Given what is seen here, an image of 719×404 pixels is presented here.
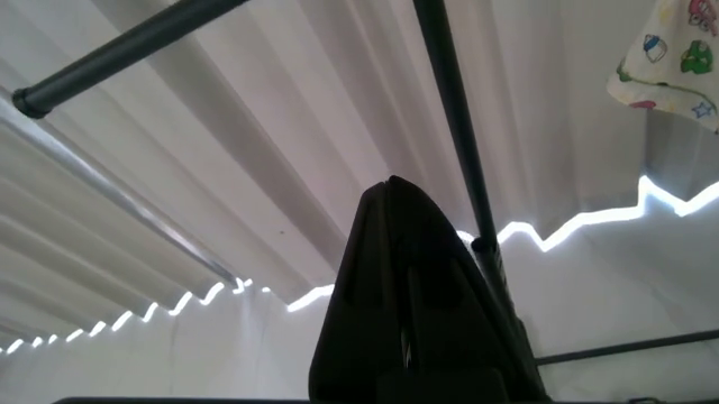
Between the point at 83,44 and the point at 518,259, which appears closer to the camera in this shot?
the point at 83,44

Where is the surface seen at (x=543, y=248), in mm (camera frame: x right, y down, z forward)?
(610, 149, 1180)

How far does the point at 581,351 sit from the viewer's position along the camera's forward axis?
3.240ft

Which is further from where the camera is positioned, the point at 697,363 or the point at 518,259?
the point at 518,259

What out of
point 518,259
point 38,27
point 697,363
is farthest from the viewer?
point 518,259

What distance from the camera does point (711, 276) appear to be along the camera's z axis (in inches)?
38.12

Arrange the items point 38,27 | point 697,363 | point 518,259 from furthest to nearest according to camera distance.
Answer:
point 518,259 → point 697,363 → point 38,27

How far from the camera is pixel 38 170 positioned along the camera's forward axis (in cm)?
103.5

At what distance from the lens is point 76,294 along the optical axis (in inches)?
57.24

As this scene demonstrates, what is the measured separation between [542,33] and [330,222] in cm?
69.9

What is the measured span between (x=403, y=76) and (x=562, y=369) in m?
0.879

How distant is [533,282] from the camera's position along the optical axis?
3.743 ft

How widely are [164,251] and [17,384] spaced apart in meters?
1.272

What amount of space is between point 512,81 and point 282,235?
0.744 metres

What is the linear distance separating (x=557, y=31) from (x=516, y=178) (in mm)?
413

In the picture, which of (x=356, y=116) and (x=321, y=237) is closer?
(x=356, y=116)

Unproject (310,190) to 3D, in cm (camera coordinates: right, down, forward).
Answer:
(-11.9, -3.4, 99.1)

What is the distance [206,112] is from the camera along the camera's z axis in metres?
0.804

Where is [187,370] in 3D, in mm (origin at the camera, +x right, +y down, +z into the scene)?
(-683, 687, 1481)

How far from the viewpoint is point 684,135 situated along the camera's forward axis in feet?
3.056

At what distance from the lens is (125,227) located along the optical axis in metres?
1.258

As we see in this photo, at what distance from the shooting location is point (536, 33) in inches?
28.06

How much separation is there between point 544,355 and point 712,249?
54.4 cm
